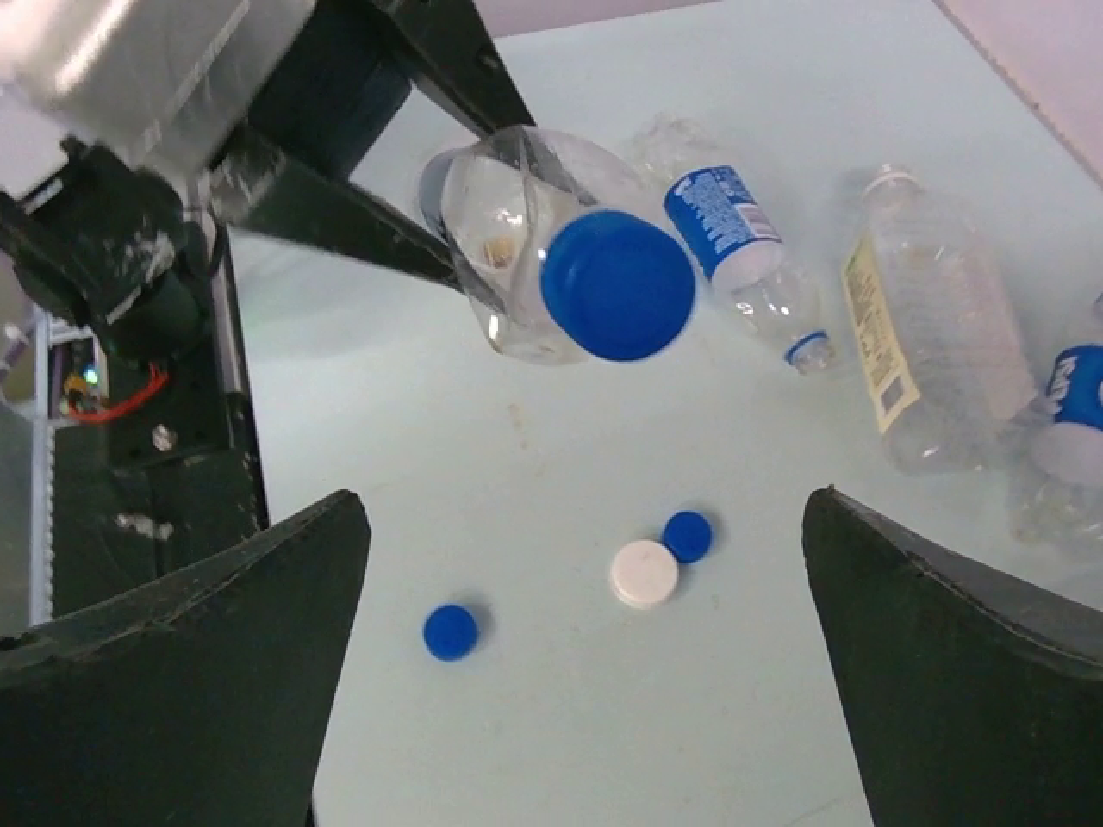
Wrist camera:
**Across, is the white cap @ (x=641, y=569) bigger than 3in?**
No

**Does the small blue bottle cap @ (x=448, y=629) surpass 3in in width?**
No

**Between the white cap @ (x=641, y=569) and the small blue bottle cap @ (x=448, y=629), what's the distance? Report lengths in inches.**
Around 5in

